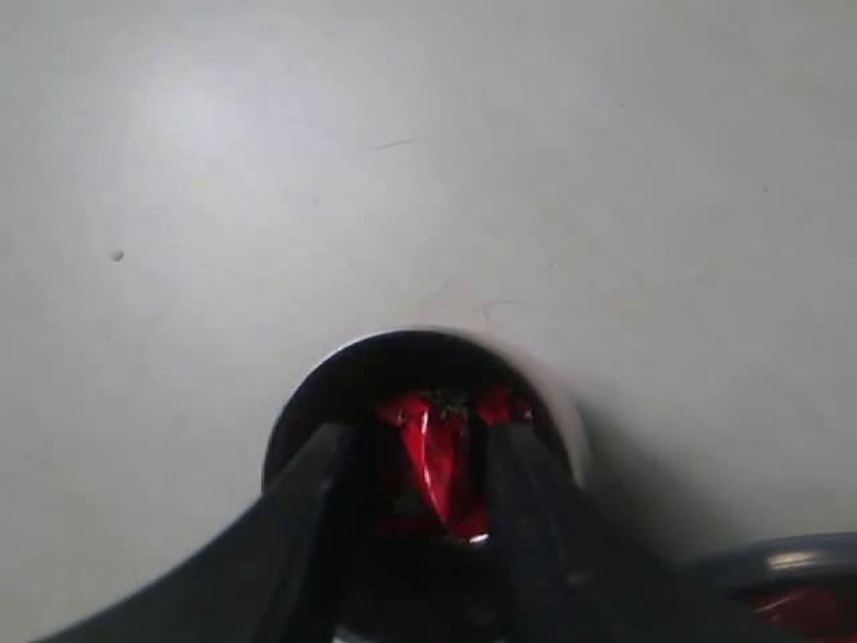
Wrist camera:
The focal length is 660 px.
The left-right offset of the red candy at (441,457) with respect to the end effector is 0.5 centimeters right.
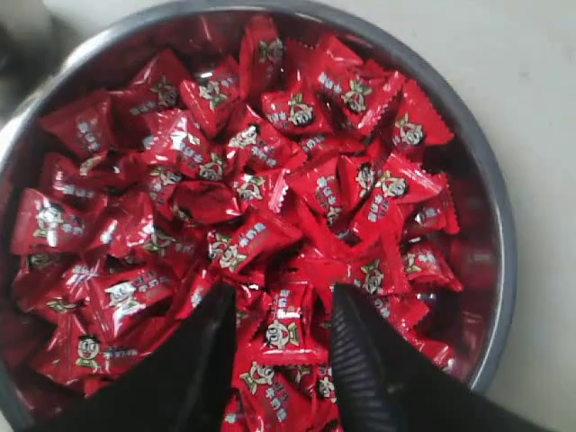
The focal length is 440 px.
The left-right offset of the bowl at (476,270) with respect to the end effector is 8.6 centimeters right.
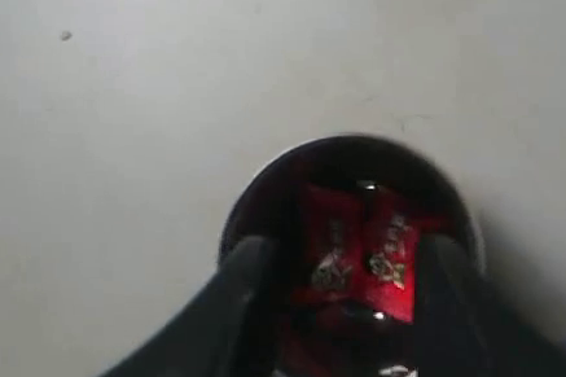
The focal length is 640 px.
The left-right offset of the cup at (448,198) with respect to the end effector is 2.7 centimeters right.
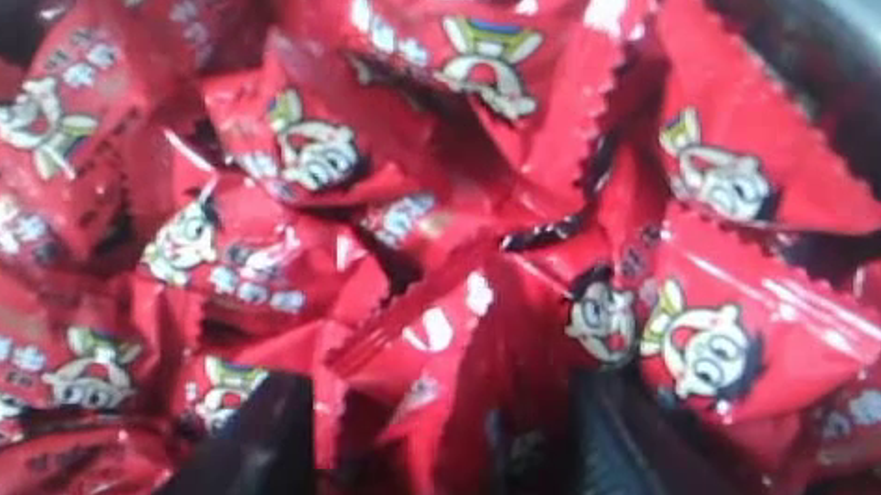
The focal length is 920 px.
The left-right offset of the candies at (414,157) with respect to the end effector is 0.3 centimeters left.
